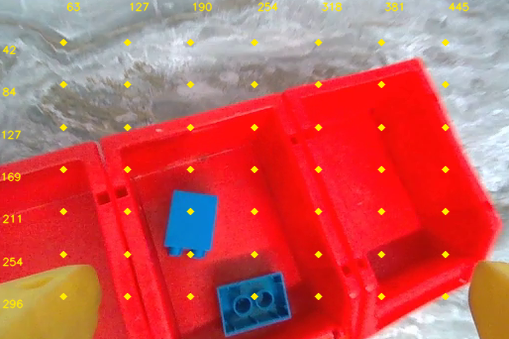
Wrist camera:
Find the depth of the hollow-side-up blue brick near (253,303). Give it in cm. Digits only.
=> 27.2
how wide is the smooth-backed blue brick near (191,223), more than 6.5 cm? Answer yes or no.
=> No
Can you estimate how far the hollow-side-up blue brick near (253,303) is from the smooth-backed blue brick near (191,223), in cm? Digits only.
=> 7.2
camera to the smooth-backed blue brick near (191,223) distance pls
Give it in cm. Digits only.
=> 26.6
